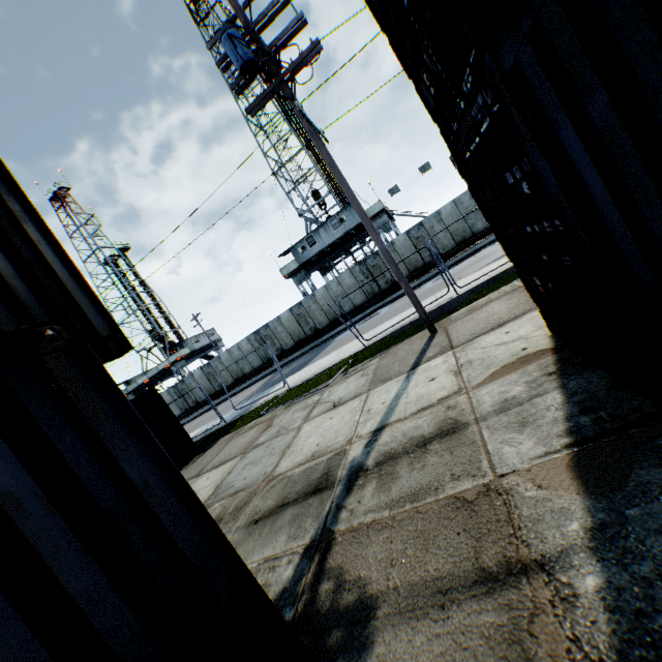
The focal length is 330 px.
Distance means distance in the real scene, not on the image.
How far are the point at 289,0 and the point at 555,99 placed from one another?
8.84m

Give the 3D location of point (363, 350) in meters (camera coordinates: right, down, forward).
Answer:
(1.24, 0.73, 12.55)

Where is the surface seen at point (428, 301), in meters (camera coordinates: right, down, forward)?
(3.97, -1.20, 13.44)

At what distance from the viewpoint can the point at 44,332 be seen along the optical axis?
191 cm

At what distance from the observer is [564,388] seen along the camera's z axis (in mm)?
3674

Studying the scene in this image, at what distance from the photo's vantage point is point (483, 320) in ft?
24.2

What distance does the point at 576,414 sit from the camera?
3.22m

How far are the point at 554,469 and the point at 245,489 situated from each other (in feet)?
17.8

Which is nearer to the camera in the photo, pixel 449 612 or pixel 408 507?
pixel 449 612

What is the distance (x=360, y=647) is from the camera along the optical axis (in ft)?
7.84

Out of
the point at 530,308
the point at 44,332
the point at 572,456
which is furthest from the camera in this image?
the point at 530,308

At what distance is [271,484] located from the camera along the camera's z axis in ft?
19.5

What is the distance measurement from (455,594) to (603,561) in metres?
0.96

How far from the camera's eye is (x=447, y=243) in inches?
920

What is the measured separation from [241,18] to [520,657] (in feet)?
38.0

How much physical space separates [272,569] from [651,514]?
11.6 feet

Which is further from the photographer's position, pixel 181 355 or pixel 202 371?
pixel 181 355

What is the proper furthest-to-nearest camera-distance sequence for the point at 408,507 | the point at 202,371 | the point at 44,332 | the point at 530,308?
the point at 202,371 → the point at 530,308 → the point at 408,507 → the point at 44,332

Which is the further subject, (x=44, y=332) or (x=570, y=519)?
(x=570, y=519)

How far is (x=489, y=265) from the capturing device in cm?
1288

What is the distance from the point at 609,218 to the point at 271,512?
5.22 m

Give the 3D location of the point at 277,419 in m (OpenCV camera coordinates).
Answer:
(-1.63, 2.71, 10.13)

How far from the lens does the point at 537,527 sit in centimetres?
244
